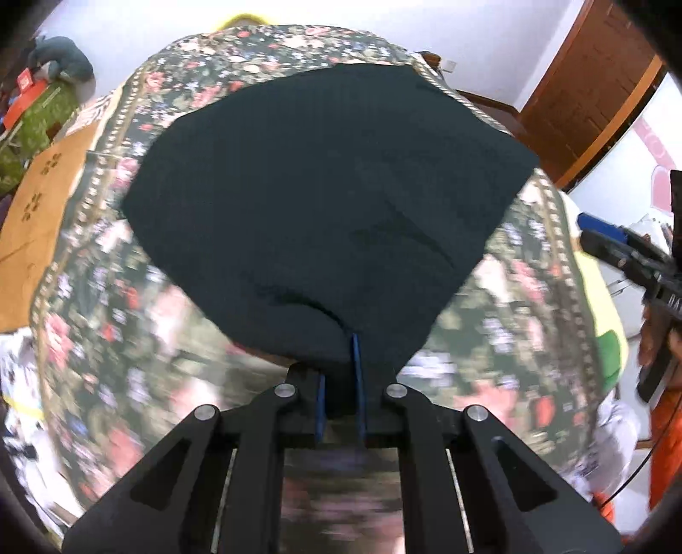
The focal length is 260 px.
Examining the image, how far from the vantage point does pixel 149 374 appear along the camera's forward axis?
5.22 inches

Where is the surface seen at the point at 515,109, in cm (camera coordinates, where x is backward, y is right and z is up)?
(-158.9, 152.8, 146.4)

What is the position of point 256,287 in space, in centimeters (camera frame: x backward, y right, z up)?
(-13.6, -4.6, -0.7)

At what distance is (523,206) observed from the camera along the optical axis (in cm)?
27.0

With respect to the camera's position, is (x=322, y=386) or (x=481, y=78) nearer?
(x=322, y=386)

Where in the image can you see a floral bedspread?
(106, 323)

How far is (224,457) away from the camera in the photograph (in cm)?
5.5

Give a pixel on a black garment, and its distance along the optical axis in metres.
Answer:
(323, 200), 0.168 metres

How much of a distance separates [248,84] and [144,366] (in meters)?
0.449

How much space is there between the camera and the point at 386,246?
0.160m

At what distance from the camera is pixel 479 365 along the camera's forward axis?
0.155m

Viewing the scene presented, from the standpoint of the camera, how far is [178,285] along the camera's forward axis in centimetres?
15.9

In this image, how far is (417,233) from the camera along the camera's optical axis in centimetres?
17.0

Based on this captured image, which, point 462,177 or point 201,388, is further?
point 462,177

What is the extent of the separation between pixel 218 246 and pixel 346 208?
0.085m

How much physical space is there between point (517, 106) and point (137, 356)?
268.1cm

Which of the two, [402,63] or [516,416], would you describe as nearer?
[516,416]

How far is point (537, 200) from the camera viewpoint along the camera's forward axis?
0.276m

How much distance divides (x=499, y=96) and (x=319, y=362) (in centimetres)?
243.2
